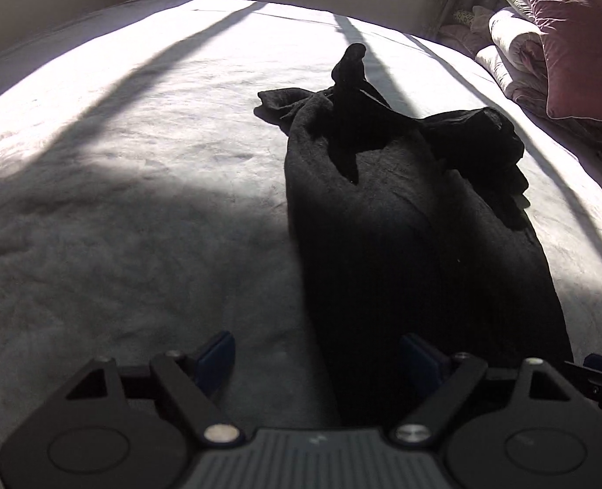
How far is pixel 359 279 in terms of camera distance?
0.613 ft

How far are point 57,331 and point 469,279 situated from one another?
256 mm

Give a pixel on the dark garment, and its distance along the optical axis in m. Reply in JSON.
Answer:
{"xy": [408, 233], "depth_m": 0.220}

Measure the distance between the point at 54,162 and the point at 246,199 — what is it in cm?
17.9

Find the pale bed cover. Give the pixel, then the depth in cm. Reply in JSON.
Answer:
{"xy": [123, 198], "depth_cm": 20.1}

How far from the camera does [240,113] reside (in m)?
0.314

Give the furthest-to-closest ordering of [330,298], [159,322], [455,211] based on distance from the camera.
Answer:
[455,211]
[330,298]
[159,322]

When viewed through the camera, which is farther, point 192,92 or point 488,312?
point 192,92

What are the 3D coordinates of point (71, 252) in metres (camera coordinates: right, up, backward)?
(-0.140, -0.003, -0.163)

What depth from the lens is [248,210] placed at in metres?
0.214

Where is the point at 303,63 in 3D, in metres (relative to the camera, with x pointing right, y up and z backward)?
(0.001, 0.298, -0.480)

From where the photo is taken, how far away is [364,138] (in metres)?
0.299

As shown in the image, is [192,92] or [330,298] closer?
[330,298]

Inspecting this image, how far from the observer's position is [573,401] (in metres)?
0.055

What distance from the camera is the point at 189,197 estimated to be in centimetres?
21.4

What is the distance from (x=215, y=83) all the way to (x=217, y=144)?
150 millimetres

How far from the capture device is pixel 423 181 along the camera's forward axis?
265 millimetres

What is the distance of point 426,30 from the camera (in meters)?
1.779

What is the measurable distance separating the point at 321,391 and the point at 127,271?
121 mm
